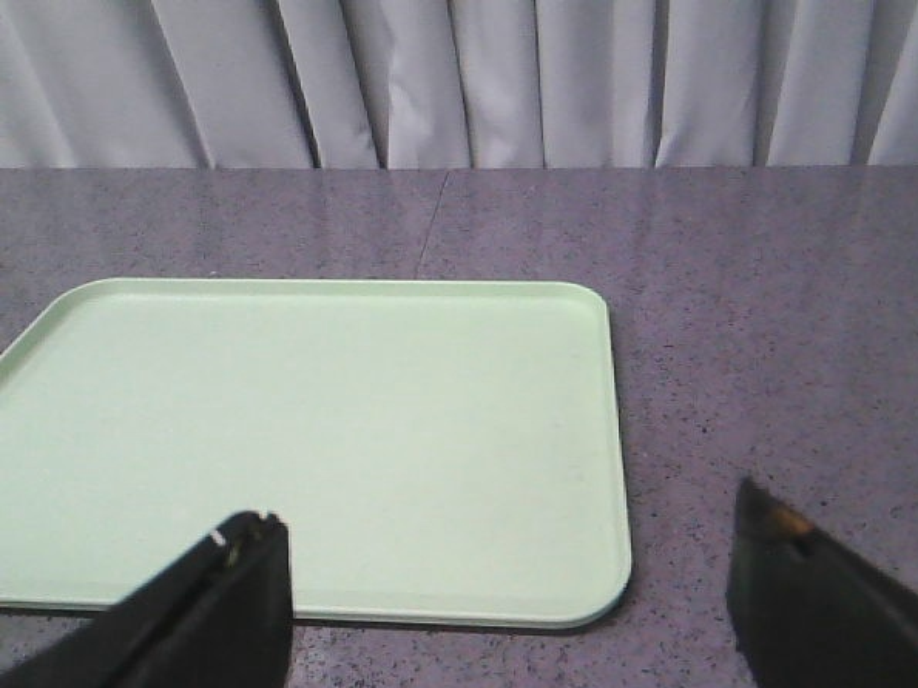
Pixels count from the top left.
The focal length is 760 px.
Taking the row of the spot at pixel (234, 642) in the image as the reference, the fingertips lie above it.
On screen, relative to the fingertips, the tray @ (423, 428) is higher.
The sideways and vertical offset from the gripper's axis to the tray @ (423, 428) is 4.2 centimeters to the left and 11.7 centimeters down.
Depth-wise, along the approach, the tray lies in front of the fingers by 28.4 centimeters.
